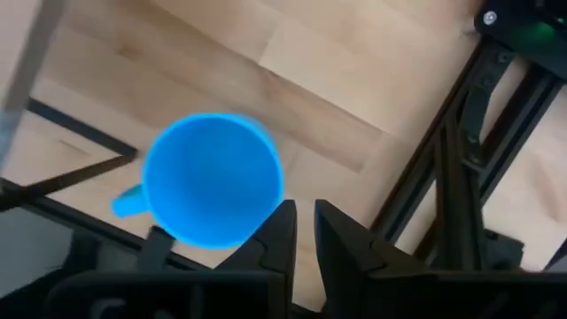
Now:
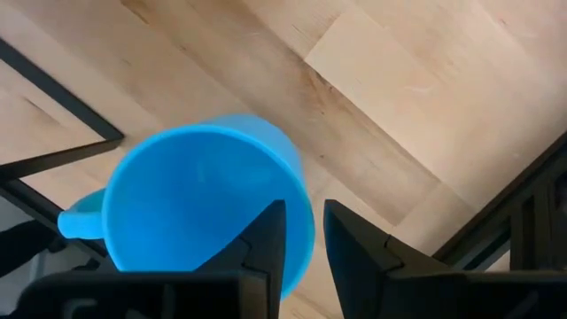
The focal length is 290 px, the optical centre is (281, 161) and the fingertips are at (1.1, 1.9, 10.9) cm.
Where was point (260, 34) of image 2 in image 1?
[222, 52]
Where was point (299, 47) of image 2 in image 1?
[253, 55]
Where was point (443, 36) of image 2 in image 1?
[355, 26]
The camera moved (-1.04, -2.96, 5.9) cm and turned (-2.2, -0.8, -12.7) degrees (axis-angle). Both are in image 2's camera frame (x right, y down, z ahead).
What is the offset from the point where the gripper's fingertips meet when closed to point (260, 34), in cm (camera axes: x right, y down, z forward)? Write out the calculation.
Match in image 1: (222, 52)
Lens distortion: small
With the camera's turn undone = (222, 52) rotated by (2.2, 0.8, 12.7) degrees = (252, 29)
Disparity in x = 252 − 260 = -8 px, too small to triangulate
Depth ≈ 18.0 cm
Right of the camera = (x − centre x) × depth ÷ focal length = (260 − 281) × 18.0 ÷ 290 = -1.3 cm
Down from the camera = (y − centre y) × depth ÷ focal length = (34 − 161) × 18.0 ÷ 290 = -7.9 cm
Offset = (right, down, depth) − fingertips = (-1.3, -7.9, 18.0) − (1.1, 1.9, 10.9) = (-2.4, -9.8, 7.1) cm
Between the fingers? no
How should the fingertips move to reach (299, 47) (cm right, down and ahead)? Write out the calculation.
Match in image 1: (253, 55)
Lens distortion: small
With the camera's turn undone = (253, 55) rotated by (2.2, 0.8, 12.7) degrees = (282, 39)
Disparity in x = 282 − 299 = -17 px
Pixels from centre = 282 − 281 = 1 px
Depth = (focal length × move right − pixels from centre × move ahead) ÷ disparity = (290 × (-1.04) − 1 × 5.9) ÷ (-17) = (-301.6 − 5.9) ÷ (-17) = -307.5 ÷ (-17) = 18.1 cm
Right of the camera = (x − centre x) × depth ÷ focal length = (299 − 281) × 18.1 ÷ 290 = 1.1 cm
Down from the camera = (y − centre y) × depth ÷ focal length = (47 − 161) × 18.1 ÷ 290 = -7.1 cm
Offset = (right, down, depth) − fingertips = (1.1, -7.1, 18.1) − (1.1, 1.9, 10.9) = (0.0, -9.0, 7.2) cm
Between the fingers? no
